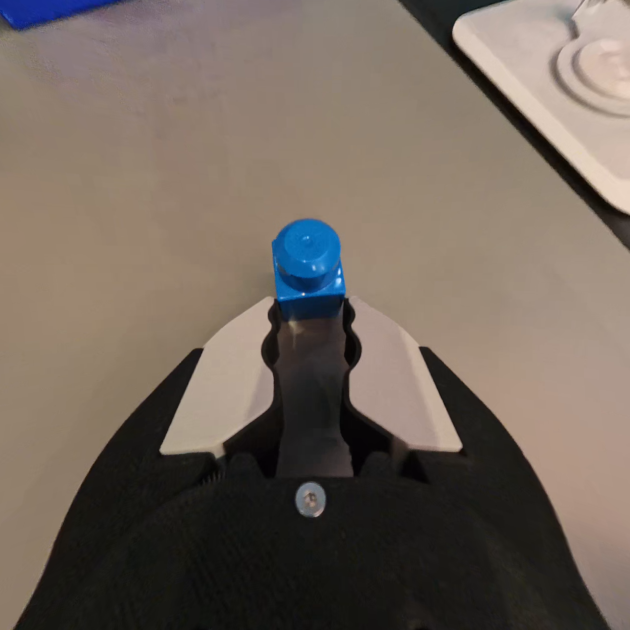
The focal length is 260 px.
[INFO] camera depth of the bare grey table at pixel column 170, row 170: 0.182 m
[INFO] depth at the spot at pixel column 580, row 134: 0.191 m
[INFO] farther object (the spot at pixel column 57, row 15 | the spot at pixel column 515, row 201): the spot at pixel column 57, row 15
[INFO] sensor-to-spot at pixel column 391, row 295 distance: 0.158 m
